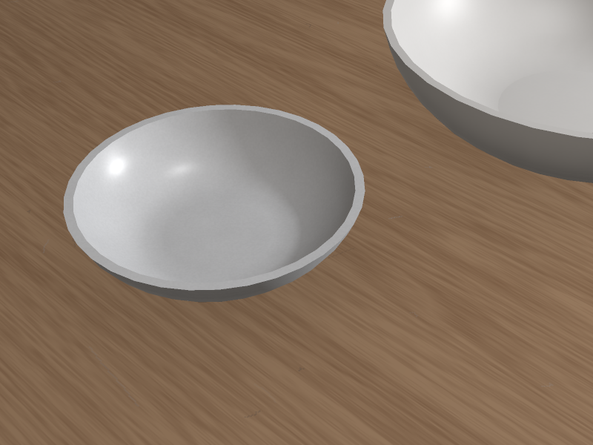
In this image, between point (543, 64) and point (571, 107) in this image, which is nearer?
point (571, 107)

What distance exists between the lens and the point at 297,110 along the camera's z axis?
1.210ft

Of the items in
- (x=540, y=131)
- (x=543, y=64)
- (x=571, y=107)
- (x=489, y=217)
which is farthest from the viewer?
(x=543, y=64)

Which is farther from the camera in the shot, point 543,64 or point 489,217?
point 543,64

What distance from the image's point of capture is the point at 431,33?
1.214 ft

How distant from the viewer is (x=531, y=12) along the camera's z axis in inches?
15.46

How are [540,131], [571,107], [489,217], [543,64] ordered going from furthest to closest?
[543,64] > [571,107] > [489,217] > [540,131]

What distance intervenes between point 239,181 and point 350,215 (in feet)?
0.193

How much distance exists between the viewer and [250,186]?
12.77 inches

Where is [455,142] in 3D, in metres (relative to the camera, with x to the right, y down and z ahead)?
(0.060, -0.030, 0.350)

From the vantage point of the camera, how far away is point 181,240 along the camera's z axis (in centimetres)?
30.4

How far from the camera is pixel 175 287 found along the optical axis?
0.849ft

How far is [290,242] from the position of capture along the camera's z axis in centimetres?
30.2

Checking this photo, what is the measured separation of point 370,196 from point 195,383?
0.099 meters

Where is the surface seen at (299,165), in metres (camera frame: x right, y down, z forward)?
(0.001, -0.019, 0.320)

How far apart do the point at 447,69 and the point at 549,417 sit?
16.3 cm

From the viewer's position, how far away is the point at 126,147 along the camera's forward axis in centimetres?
31.8

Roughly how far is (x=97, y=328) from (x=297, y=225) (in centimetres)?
7.3

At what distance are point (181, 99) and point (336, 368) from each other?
156 mm

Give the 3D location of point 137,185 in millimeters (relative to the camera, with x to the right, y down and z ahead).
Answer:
(-54, -12, 318)

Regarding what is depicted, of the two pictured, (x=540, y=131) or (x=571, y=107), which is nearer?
(x=540, y=131)

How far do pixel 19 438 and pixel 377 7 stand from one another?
26.8 cm

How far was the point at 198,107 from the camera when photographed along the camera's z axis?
1.079 feet
